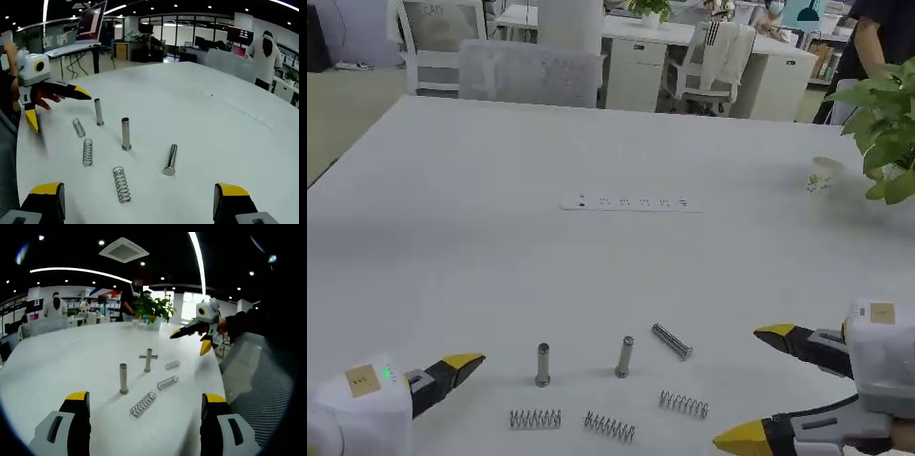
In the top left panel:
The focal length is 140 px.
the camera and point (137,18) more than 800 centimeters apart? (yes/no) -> no
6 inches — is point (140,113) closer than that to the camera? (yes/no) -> no
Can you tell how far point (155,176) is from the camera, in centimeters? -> 19.4 centimeters
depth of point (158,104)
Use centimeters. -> 40.1 centimeters
